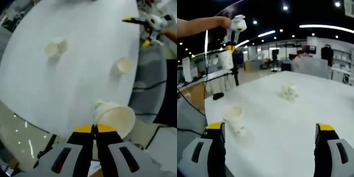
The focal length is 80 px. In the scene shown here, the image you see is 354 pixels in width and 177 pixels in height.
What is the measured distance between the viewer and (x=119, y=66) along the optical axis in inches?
11.99

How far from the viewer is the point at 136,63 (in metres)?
0.398

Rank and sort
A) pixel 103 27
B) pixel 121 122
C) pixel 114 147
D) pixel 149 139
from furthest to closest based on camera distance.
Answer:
pixel 149 139 → pixel 103 27 → pixel 121 122 → pixel 114 147

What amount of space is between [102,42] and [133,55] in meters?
0.202

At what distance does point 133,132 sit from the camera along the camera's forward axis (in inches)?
45.97

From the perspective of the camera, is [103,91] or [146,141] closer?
[103,91]

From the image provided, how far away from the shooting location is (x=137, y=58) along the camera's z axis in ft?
1.300

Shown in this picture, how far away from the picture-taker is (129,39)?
389 millimetres

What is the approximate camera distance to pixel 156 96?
29.0 centimetres

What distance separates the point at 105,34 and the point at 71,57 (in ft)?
0.825

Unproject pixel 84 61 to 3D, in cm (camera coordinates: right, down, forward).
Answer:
(-2.1, -14.3, 39.3)

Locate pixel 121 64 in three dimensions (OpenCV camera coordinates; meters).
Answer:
(0.140, -0.106, 0.304)

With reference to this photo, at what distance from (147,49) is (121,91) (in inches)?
13.52

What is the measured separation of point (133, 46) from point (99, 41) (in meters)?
0.226

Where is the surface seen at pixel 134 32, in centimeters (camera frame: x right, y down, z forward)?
(32.2, -41.1, 38.5)

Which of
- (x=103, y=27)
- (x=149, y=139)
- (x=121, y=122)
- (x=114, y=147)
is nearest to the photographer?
(x=114, y=147)

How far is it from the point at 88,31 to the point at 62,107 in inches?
18.43

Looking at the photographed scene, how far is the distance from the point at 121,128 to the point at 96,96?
29.6 cm

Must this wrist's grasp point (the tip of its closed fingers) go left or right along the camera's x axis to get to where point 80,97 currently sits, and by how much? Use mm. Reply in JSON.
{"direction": "left", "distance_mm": 43}

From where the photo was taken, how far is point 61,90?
0.399m

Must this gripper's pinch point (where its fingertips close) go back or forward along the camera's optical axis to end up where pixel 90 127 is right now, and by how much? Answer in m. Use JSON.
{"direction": "back", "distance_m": 0.028}

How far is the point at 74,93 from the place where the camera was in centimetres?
40.1

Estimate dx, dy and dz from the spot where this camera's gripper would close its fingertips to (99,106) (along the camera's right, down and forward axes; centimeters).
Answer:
(1.7, -2.2, 1.7)

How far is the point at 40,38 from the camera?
0.378 metres

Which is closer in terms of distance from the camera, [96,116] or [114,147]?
[114,147]

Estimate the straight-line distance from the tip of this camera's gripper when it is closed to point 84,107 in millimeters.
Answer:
287
